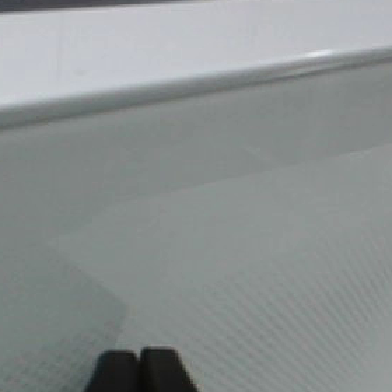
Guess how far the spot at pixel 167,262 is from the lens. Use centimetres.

It's roughly 11.8 cm from the lens.

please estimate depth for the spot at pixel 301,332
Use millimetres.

About 162 mm from the camera.

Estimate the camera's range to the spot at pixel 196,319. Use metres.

Estimated at 0.131 m.

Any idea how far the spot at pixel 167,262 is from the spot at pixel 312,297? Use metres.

~0.052 m

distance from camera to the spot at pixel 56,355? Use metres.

Around 0.109 m.

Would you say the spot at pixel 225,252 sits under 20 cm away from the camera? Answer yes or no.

yes

